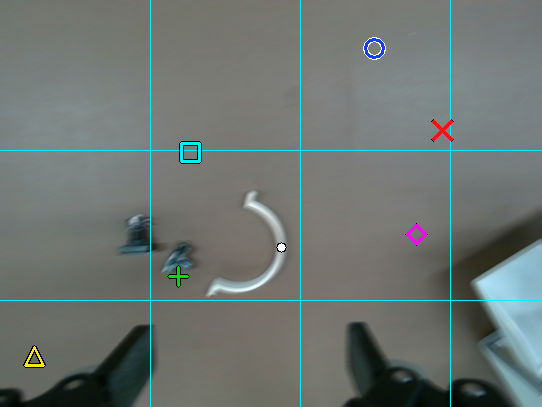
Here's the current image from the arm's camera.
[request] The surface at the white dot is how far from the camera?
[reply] 0.562 m
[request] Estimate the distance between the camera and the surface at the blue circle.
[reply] 0.521 m
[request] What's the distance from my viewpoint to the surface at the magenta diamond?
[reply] 0.574 m
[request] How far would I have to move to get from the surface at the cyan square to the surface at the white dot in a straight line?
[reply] 0.219 m
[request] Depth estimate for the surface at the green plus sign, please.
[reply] 0.578 m
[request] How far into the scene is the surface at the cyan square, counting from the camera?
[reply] 0.543 m
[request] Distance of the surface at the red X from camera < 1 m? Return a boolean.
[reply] true
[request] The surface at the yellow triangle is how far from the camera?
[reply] 0.597 m
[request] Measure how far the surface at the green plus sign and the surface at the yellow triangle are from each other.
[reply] 0.310 m
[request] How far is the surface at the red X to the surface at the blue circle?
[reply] 0.177 m
